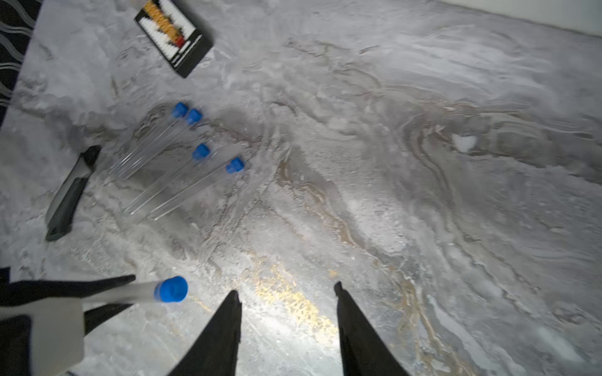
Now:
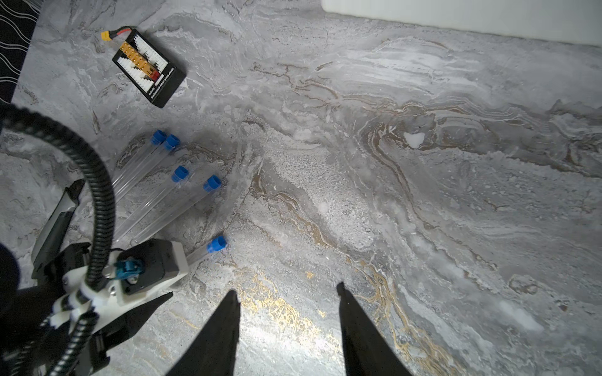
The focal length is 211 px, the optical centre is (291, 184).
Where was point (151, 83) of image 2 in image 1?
[176, 49]
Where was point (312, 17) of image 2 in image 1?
out of view
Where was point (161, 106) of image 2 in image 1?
[184, 76]
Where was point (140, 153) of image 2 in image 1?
[159, 125]
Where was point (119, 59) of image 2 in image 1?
[142, 20]
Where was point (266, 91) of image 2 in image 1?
[301, 72]
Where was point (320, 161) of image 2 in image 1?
[355, 155]
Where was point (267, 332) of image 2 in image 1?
[282, 324]
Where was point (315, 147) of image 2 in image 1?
[350, 139]
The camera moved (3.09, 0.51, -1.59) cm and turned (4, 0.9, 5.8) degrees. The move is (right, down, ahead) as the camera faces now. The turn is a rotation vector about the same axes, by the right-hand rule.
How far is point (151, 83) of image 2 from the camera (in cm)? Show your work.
In image 1: (176, 49)
Lens distortion: small, but non-square pixels can throw off triangulation
Depth by eye: about 33.6 cm
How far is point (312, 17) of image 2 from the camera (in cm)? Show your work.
In image 1: out of view, so can't triangulate
Depth by eye: about 30.6 cm
